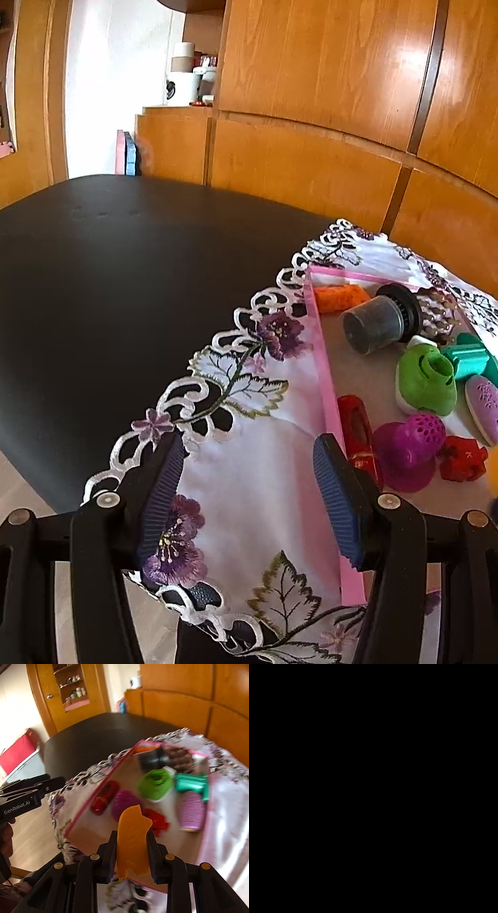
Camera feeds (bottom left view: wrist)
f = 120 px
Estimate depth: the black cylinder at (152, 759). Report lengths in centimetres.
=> 22.5 centimetres
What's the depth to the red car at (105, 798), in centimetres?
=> 20.1 centimetres
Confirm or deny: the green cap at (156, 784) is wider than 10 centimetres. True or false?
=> False
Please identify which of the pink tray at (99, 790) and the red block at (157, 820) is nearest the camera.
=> The red block
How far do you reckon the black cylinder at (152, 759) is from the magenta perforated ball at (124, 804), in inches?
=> 4.4 inches
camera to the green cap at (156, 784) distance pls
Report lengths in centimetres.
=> 19.0 centimetres
